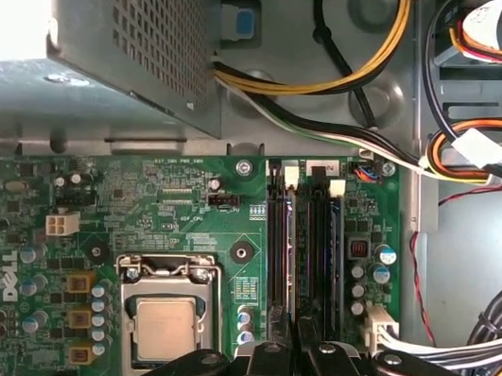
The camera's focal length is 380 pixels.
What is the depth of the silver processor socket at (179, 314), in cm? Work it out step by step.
Physical size ≈ 5.0 cm
Opposite edges: (121, 317), (220, 312)
Size in pixels = √((220 − 121)² + (317 − 312)²) = 99 px
Distance = focal length × physical size ÷ size in pixels = 380 × 5.0 ÷ 99 = 19.2 cm
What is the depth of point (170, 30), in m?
0.106
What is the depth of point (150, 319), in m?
0.187
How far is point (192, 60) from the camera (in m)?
0.134
